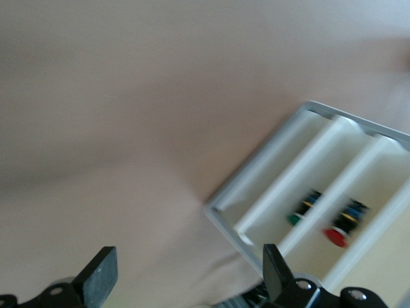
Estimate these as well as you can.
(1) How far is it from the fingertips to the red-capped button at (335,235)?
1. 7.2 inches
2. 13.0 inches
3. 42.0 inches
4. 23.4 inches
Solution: 2
